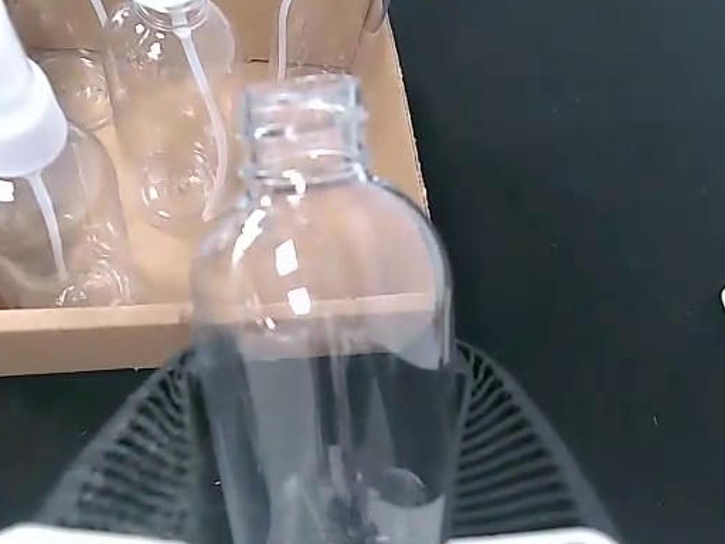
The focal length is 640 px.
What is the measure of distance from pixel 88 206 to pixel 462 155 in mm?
186

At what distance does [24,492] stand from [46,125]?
0.429 feet

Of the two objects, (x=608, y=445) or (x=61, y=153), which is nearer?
(x=61, y=153)

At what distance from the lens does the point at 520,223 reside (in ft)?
0.989

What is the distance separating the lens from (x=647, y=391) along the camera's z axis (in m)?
0.280

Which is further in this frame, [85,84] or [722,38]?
[722,38]

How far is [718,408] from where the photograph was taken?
283mm

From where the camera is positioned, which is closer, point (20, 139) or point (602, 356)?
point (20, 139)

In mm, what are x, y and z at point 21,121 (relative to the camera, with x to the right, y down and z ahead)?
(-73, -32, 138)

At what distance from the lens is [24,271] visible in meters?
0.183

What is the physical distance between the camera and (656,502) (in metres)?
0.261

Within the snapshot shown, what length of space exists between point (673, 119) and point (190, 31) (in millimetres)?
277

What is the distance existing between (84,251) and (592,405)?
206 mm

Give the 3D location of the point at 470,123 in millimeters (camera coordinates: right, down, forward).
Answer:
(54, -74, 319)

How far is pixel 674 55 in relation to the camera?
373mm

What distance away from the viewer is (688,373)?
28.8 cm

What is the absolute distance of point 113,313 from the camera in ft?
0.633
